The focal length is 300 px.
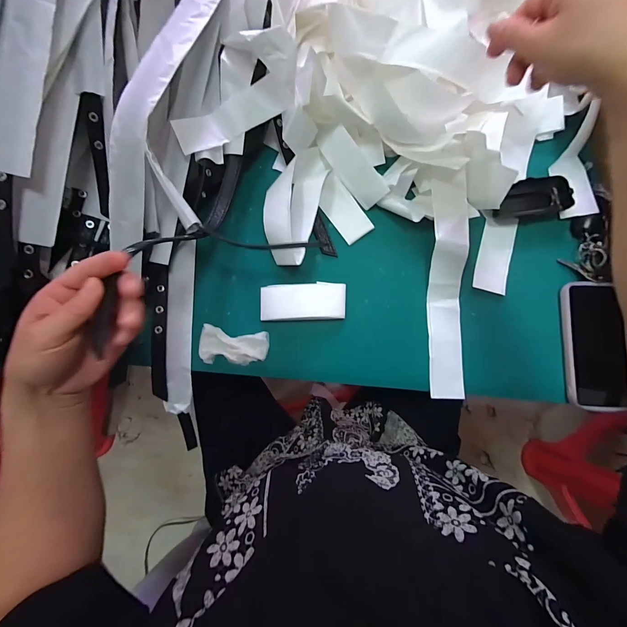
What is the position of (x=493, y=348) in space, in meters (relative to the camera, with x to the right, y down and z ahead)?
(0.254, 0.047, 0.441)

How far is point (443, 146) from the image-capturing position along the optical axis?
17.08 inches

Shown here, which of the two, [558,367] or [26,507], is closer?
[26,507]

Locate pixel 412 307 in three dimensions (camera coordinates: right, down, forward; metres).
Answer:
(0.141, -0.011, 0.441)

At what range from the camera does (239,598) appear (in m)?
0.210

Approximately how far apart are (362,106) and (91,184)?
38.7cm

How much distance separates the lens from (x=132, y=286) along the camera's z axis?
22.5cm

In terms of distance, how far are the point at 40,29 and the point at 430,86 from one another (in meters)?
0.435

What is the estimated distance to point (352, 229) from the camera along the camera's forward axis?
444 millimetres

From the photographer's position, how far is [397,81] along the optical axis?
0.363 meters

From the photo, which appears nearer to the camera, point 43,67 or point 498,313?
point 43,67

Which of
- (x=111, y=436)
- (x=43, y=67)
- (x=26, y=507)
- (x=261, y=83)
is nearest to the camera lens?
(x=26, y=507)

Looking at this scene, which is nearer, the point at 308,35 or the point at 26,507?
the point at 26,507

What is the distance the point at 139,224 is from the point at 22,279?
0.148m

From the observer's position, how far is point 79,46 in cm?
33.0

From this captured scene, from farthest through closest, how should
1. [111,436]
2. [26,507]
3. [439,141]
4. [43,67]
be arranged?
1. [111,436]
2. [439,141]
3. [43,67]
4. [26,507]

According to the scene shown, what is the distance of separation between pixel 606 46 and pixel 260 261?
0.371m

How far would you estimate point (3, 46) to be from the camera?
29.3 centimetres

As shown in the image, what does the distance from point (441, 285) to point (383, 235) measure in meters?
0.108

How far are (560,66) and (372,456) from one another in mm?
347

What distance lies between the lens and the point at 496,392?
0.437 metres

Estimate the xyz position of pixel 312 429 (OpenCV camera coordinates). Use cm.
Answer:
(-0.3, 18.9, 51.2)

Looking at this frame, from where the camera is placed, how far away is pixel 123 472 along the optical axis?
926 mm
